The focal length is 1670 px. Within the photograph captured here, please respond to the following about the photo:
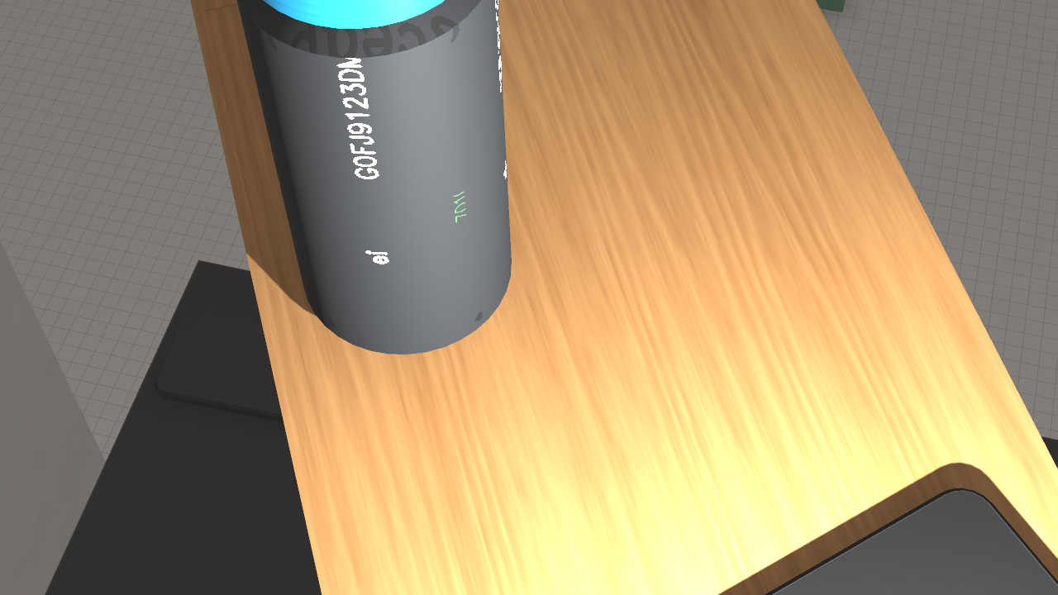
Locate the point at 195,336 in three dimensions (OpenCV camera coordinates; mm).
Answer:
(-227, 27, 1142)

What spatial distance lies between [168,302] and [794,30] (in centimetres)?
145.2

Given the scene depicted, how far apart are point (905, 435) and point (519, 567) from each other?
0.12 m

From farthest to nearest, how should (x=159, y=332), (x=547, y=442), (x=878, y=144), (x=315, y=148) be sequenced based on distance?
(x=159, y=332), (x=878, y=144), (x=547, y=442), (x=315, y=148)

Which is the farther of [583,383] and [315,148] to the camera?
[583,383]

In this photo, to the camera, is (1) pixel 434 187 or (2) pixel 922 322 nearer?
(1) pixel 434 187

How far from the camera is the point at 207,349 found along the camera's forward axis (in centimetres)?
113.6

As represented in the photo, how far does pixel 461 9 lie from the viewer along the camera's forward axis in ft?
1.28

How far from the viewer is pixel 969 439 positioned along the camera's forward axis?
0.48m

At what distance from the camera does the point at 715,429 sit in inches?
18.92

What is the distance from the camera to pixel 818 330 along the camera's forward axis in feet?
1.64

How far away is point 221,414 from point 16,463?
333 millimetres

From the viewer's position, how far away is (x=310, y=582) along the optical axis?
1046 mm

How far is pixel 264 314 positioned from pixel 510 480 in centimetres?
9.4

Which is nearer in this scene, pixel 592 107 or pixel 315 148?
pixel 315 148

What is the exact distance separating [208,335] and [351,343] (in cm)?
67.1

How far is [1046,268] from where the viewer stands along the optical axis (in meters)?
1.93

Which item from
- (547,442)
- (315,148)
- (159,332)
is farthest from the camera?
(159,332)

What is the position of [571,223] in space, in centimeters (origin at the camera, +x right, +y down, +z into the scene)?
(1.3, -2.3, 52.3)

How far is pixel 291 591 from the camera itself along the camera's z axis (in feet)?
3.42

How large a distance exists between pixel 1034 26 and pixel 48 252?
1.26 metres

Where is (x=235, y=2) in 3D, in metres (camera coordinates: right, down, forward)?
(-0.102, -0.102, 0.580)

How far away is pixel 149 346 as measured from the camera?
1.89 meters
